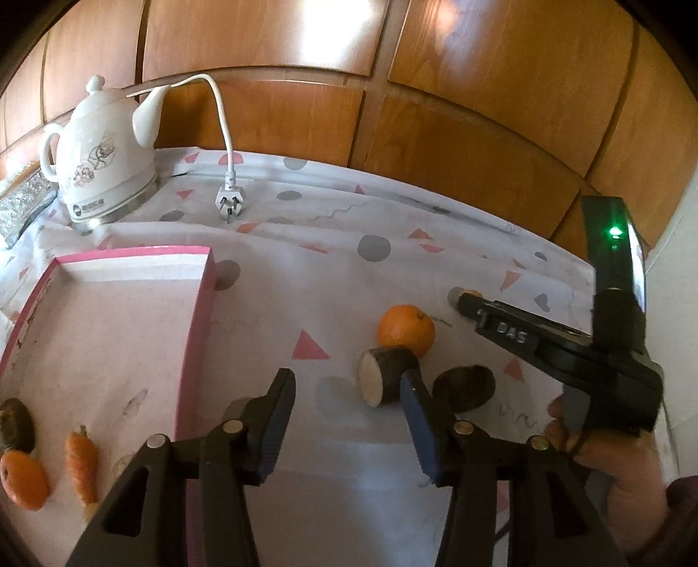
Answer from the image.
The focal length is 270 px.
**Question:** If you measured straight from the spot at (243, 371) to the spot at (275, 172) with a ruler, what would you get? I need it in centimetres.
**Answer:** 27.0cm

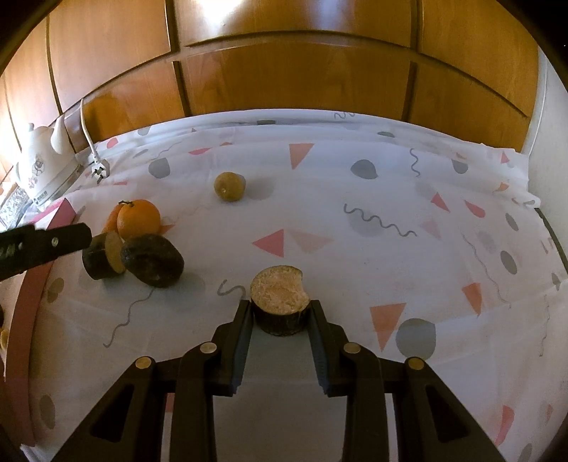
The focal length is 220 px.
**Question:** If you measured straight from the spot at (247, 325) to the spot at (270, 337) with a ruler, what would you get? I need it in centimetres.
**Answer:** 2.2cm

